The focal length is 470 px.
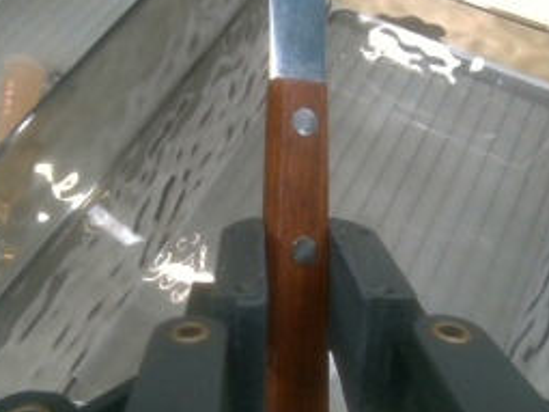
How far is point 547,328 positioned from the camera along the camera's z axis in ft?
0.554

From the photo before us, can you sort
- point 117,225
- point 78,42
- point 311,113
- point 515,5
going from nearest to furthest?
point 311,113, point 117,225, point 515,5, point 78,42

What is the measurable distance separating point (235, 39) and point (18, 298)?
120 millimetres

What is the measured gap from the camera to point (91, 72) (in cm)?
16.7

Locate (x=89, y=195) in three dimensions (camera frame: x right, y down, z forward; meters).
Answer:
(-0.056, -0.003, 0.138)

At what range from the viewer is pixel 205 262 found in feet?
0.687

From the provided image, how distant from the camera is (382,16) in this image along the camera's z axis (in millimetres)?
275

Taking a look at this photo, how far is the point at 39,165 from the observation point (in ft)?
0.540

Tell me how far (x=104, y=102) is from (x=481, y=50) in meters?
0.199

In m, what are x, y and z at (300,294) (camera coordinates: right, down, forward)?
(0.005, 0.017, 0.092)

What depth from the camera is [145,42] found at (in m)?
0.188

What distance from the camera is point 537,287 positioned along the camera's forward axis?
198mm

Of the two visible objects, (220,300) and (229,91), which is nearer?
(220,300)

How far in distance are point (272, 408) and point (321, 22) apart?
0.253ft

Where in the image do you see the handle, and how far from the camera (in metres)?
(296, 160), 0.097 metres

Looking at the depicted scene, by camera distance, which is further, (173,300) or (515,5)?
(515,5)

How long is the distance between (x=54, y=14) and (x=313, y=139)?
25.1cm

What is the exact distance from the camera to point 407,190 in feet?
0.746
